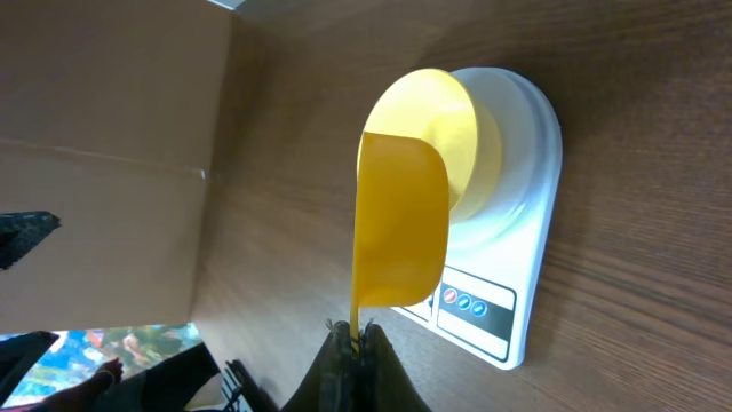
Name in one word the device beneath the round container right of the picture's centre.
scale

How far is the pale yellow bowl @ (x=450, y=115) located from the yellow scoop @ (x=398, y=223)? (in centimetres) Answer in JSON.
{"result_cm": 21.5}

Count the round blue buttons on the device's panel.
two

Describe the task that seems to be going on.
A gripper is holding a yellow scoop over a pale yellow container, seemingly to weigh something out.

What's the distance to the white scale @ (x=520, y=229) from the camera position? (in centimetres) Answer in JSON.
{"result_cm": 25.8}

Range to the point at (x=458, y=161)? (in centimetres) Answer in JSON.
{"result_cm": 28.5}

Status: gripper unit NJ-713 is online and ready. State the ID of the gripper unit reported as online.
NJ-713

